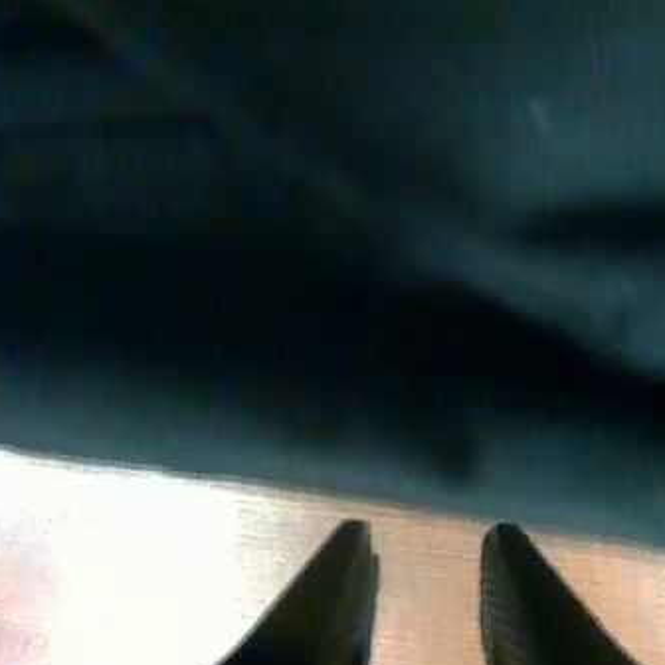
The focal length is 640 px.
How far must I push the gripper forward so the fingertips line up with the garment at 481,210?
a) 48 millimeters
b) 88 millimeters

a

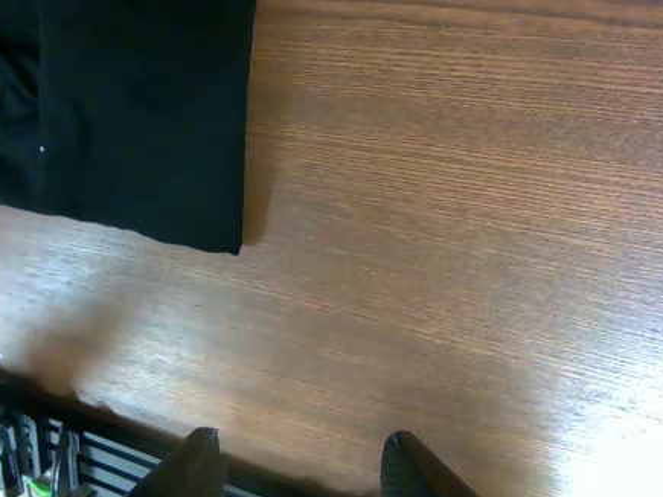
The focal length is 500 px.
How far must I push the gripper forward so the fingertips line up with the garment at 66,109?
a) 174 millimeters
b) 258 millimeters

b

